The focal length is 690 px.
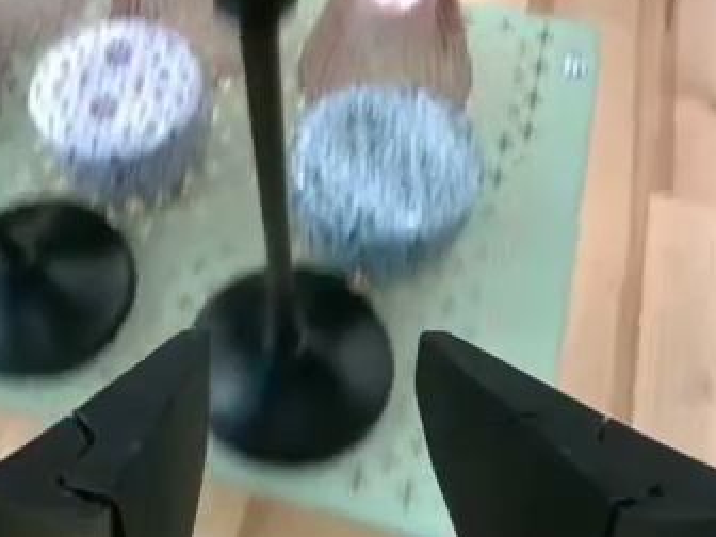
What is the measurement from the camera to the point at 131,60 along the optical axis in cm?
22.4

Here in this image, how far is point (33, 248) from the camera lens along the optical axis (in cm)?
21.5

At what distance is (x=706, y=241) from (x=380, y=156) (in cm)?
27.2

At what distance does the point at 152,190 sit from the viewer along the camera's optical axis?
9.31 inches

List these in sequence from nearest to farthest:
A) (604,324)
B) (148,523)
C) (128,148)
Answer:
(148,523) < (128,148) < (604,324)

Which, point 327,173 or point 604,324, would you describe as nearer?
point 327,173

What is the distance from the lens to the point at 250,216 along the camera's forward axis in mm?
248

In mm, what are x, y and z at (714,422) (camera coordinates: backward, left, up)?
(-374, -174, -76)

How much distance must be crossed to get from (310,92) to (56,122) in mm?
97

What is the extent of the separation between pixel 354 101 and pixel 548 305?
0.095 metres

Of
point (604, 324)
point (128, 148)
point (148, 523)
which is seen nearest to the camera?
point (148, 523)

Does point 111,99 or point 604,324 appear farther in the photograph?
point 604,324

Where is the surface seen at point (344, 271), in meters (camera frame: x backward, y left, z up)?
(-0.242, 0.006, -0.001)

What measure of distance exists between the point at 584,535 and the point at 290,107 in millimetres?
224

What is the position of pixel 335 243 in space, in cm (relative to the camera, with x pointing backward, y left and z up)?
(-23.3, 0.8, 0.8)

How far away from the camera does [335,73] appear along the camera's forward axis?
24.6 cm

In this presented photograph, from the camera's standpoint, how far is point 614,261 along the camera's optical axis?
0.406 meters

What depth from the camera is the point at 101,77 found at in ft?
0.721

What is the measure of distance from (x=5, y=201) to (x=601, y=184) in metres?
0.328

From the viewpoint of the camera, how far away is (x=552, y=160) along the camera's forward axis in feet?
0.875

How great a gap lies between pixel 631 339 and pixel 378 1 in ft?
0.800

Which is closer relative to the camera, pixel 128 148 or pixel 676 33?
pixel 128 148

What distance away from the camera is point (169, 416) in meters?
0.075
